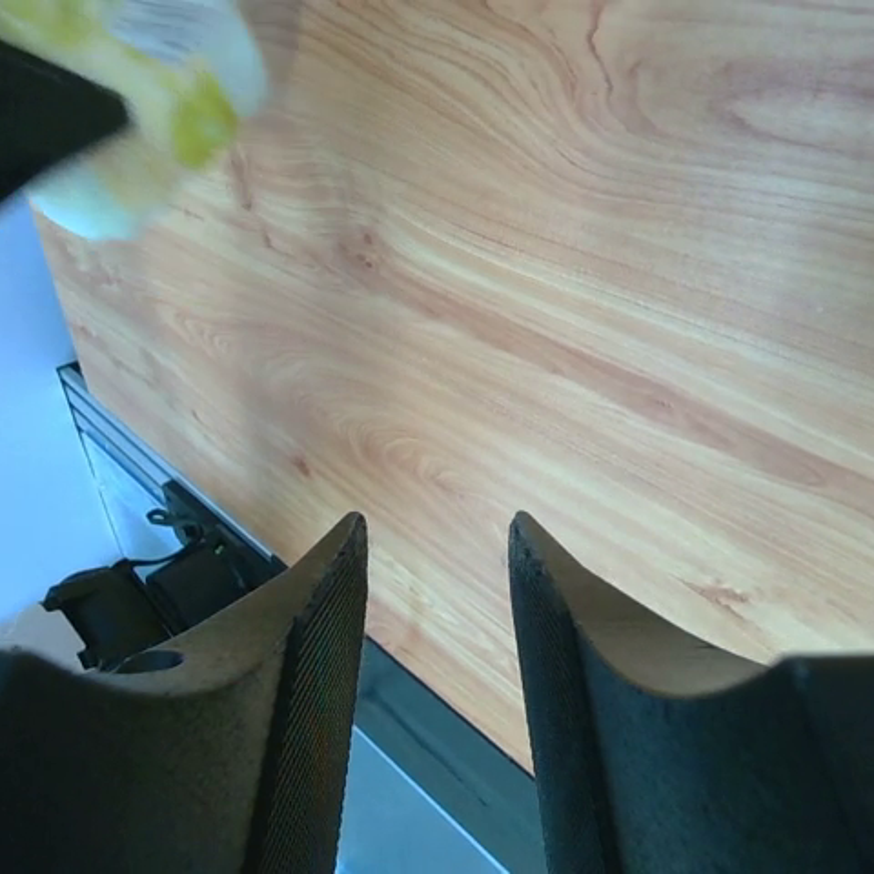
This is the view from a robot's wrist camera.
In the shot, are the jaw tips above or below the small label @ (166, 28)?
Below.
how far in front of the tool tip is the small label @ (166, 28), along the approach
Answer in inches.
7.2 in.
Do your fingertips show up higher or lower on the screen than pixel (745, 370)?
Lower.
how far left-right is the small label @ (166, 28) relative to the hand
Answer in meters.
Left: 0.095 m.
